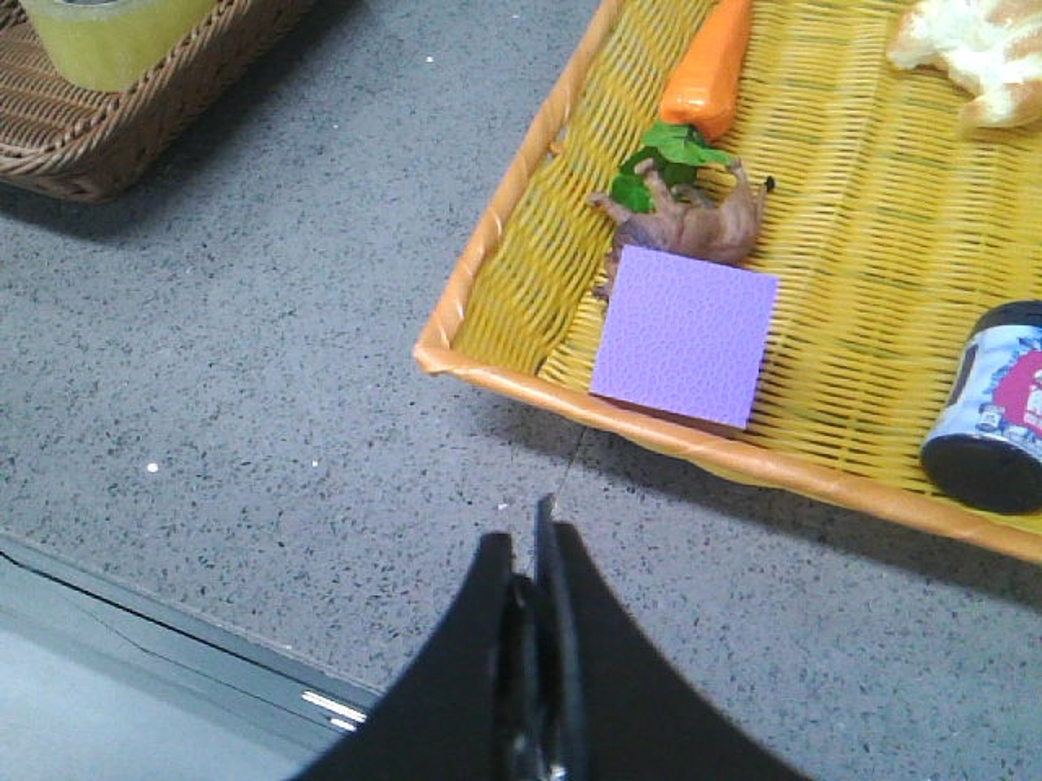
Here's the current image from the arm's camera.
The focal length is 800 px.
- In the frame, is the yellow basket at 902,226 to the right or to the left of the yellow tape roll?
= right
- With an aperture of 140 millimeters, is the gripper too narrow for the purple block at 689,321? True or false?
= false
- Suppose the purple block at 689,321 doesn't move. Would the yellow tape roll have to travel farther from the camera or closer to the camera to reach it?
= closer
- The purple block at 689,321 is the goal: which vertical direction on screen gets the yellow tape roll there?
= down
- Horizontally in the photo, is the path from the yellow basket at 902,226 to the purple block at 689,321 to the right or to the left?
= left
